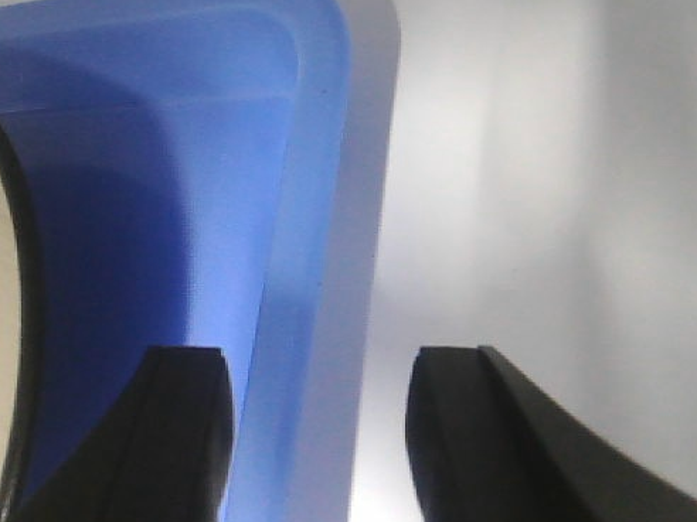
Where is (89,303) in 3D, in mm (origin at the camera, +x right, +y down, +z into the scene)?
(-76, 13, 206)

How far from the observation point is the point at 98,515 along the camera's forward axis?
7.0 centimetres

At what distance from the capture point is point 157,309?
197 mm

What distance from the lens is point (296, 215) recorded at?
0.512 ft

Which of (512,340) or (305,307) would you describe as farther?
(512,340)

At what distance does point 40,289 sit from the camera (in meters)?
0.15

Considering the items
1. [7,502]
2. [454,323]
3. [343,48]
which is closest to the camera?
[7,502]

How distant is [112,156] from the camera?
0.710 feet

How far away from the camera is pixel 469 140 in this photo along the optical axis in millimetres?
196

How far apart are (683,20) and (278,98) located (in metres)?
0.11

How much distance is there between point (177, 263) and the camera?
0.20 meters

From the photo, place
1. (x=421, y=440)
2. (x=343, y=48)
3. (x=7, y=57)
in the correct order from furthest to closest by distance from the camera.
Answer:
(x=7, y=57) > (x=343, y=48) > (x=421, y=440)

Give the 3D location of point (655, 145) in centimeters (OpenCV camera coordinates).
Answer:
(7.7, -2.9, 17.9)

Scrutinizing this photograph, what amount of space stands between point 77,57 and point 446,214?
0.394 ft

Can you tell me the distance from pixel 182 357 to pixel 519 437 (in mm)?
47

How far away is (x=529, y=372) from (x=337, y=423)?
0.05 meters

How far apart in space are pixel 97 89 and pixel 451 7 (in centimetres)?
11.3

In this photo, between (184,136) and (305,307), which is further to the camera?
(184,136)

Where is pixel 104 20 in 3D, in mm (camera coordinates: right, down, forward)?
(-70, -69, 195)

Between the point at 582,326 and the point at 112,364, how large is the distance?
12.6 cm

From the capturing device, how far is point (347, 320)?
0.582 feet

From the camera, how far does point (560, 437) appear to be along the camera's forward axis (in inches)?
3.27
